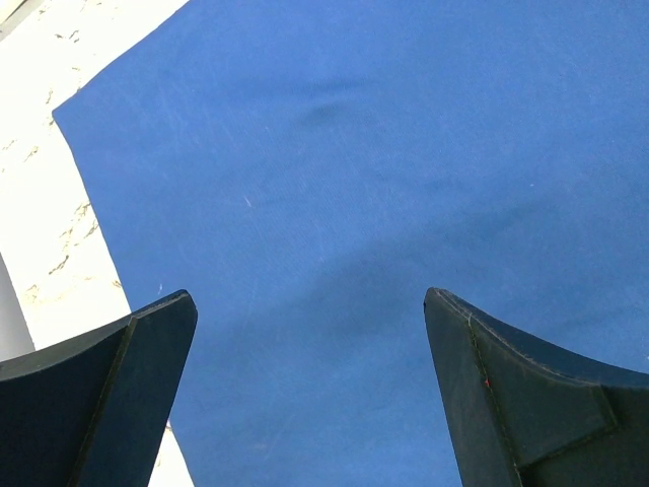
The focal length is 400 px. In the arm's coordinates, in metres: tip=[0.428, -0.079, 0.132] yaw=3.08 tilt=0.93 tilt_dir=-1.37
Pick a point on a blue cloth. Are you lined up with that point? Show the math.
Blue cloth: at (305, 162)
Going straight down, the gripper lands at: (371, 279)
Offset right in the image ≈ -0.043 m
Offset up in the image ≈ 0.077 m
Image right, in the arm's axes = (cos(yaw), sin(yaw)) = (cos(3.08), sin(3.08)) = (-0.998, 0.062)
Image up, in the arm's axes = (-sin(yaw), cos(yaw)) = (-0.062, -0.998)
Move = offset right × image right + offset up × image up = -0.043 × (-0.998, 0.062) + 0.077 × (-0.062, -0.998) = (0.038, -0.080) m
New position = tip + move = (0.428, -0.079) + (0.038, -0.080) = (0.466, -0.159) m
Length of the move = √(0.038² + (-0.080)²) = 0.089 m
Lined up (within 0.02 m)? 0.089 ≥ 0.02, so no
